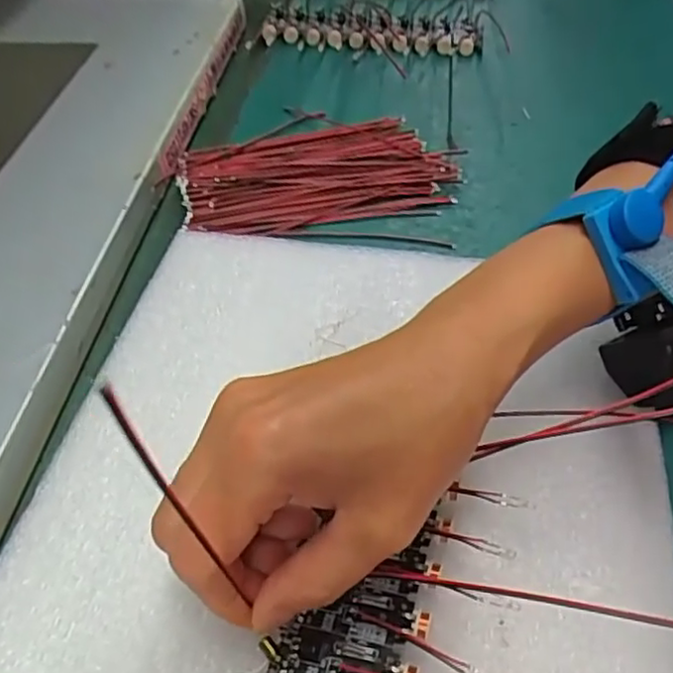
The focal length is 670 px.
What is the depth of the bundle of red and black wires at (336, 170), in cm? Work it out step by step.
Edges: (183, 206), (456, 165)
Actual size ≈ 15.6 cm
Size in the image = sqrt((456 - 183)^2 + (206 - 165)^2) = 276 px
Distance = focal length * actual size / size in the image = 670 * 15.6 / 276 = 37.9 cm
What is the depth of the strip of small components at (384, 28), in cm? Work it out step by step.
Edges: (263, 22), (482, 39)
Actual size ≈ 15.9 cm
Size in the image = sqrt((482 - 263)^2 + (39 - 22)^2) = 220 px
Distance = focal length * actual size / size in the image = 670 * 15.9 / 220 = 48.4 cm
